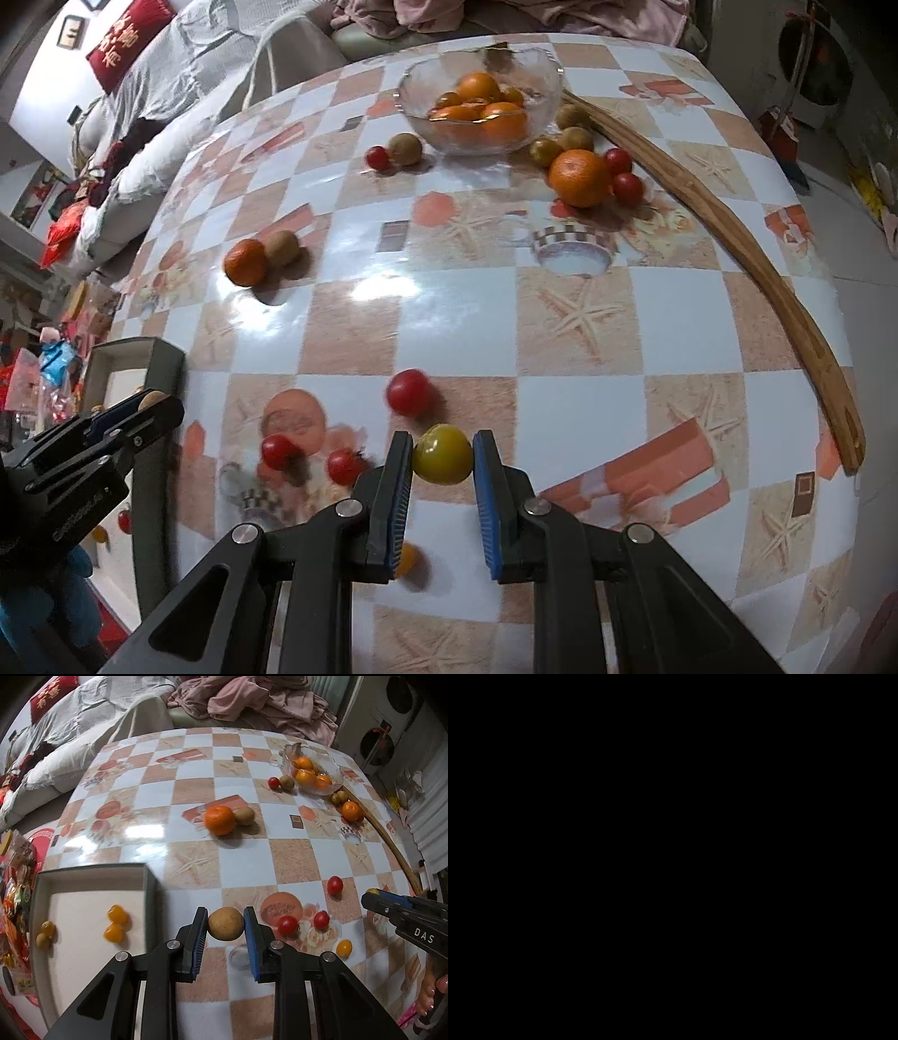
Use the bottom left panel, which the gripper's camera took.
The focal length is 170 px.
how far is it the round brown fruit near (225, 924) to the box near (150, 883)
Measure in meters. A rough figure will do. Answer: Approximately 0.10 meters
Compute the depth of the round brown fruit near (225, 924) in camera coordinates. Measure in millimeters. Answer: Approximately 103 millimeters
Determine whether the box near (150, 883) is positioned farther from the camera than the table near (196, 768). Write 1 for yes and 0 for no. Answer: 0
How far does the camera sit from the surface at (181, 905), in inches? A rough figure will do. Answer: Approximately 7 inches
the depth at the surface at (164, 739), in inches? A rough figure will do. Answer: Approximately 13 inches
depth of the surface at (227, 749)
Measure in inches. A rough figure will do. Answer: Approximately 12 inches
